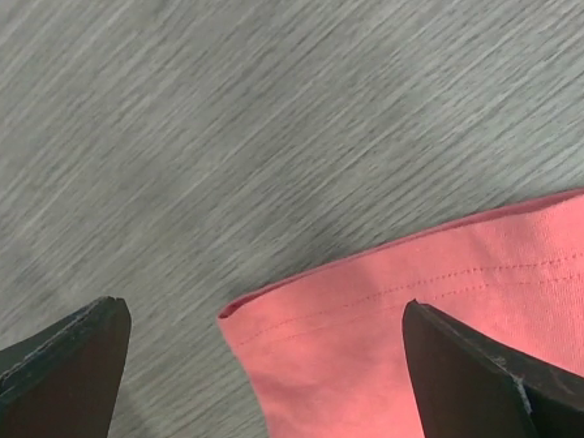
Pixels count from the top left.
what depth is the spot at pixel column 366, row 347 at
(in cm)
18.3
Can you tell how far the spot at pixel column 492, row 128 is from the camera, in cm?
17.0
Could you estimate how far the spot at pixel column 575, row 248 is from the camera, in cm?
16.0
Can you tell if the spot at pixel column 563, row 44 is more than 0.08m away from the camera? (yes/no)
yes
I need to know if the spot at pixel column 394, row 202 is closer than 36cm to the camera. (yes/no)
yes
